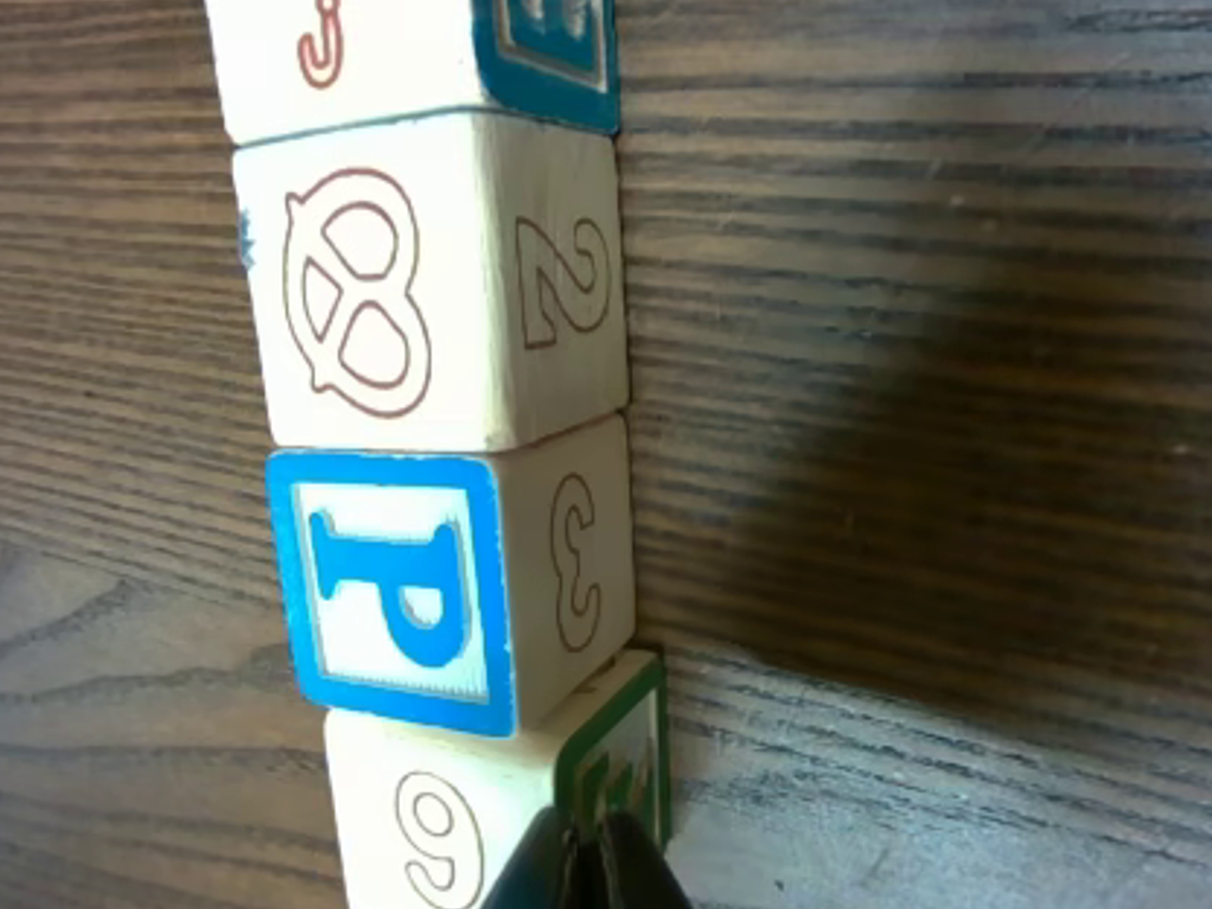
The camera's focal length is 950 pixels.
Quick one: depth of the pale block at x=458, y=581?
9.6 cm

The pale block at x=458, y=581 less wide than 6 cm? True or false?
True

